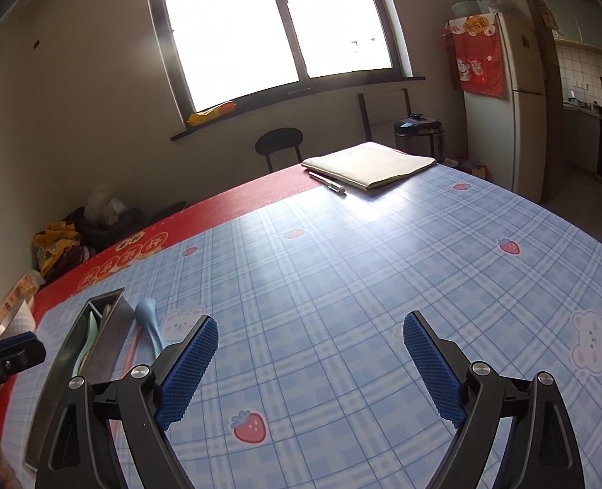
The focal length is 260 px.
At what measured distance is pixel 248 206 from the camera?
1.600 feet

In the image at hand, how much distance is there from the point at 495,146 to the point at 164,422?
1854 millimetres

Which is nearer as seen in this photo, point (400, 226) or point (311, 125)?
point (400, 226)

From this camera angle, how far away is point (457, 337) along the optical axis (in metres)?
0.156

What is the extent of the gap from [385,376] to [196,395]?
5.90 inches

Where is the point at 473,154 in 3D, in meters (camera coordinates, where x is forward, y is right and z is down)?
(1.426, 1.210, -0.647)

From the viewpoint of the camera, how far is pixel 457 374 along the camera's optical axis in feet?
0.206

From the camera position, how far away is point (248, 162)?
1.279 metres

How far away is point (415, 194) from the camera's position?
1.154 feet

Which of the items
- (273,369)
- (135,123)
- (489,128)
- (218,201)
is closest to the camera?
(273,369)

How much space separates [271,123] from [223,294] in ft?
3.851

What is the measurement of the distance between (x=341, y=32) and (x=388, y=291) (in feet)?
5.617

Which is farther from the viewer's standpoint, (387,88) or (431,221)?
(387,88)

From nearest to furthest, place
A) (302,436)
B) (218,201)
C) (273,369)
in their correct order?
(302,436) < (273,369) < (218,201)

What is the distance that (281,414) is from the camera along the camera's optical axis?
14.8cm

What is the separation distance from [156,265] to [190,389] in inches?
14.67

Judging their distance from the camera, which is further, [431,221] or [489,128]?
[489,128]

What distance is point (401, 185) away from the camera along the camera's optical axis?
0.390 meters

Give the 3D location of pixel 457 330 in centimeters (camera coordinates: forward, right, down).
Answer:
(16.0, 11.9, 6.5)

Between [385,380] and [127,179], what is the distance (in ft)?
4.694

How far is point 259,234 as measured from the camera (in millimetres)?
374

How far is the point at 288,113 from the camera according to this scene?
1.230 m

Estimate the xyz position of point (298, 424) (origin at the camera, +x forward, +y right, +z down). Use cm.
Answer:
(13.9, -0.2, 11.8)
